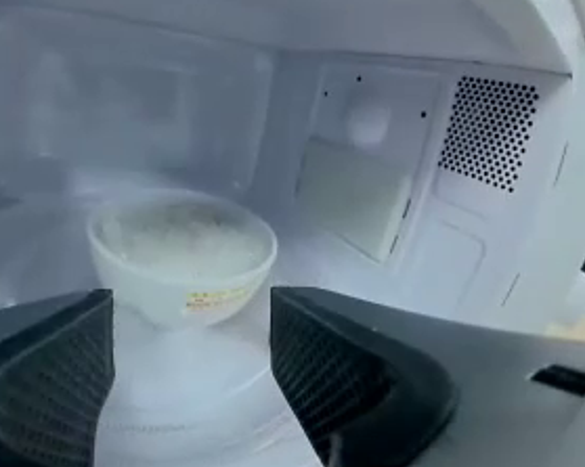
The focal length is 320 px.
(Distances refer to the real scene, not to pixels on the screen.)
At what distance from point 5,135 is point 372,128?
0.956 ft

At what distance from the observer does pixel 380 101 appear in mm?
221

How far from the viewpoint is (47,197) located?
212 mm

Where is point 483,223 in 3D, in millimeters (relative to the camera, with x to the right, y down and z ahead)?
(112, -1, 189)

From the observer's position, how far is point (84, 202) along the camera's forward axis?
0.229 m

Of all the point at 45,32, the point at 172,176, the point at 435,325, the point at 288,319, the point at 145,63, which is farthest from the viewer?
the point at 172,176

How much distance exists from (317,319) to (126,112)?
238 mm

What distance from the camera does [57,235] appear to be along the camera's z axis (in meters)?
0.191

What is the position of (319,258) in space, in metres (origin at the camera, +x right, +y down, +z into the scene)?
(0.023, 0.021, 0.279)

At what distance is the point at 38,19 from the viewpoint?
149mm

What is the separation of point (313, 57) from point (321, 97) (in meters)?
0.039

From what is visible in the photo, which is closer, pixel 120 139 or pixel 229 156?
pixel 120 139

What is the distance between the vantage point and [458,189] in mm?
195

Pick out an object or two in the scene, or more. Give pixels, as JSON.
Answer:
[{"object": "bowl", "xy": [181, 262]}]

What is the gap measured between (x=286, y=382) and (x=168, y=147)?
237 millimetres

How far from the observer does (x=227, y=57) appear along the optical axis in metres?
0.254

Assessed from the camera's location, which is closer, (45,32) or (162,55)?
(45,32)

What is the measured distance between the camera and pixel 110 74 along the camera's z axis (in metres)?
0.204
